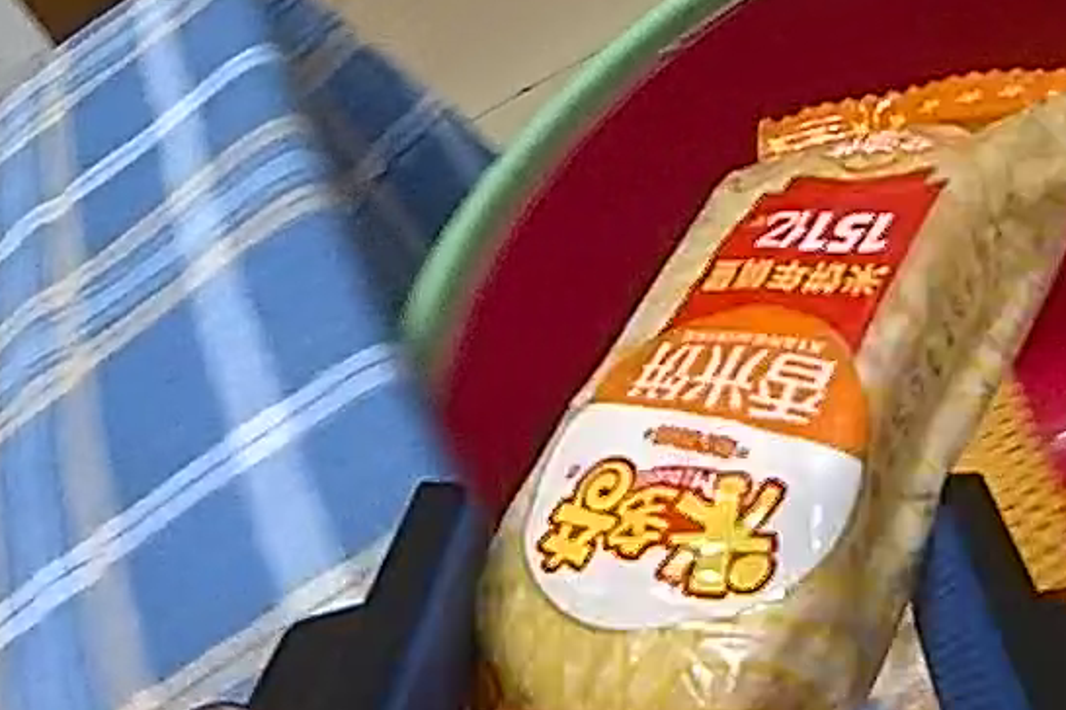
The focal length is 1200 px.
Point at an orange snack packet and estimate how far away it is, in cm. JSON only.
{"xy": [705, 554], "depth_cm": 10.5}
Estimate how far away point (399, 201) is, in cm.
47.1
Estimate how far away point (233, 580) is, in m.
0.21
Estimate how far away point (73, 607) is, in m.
0.22
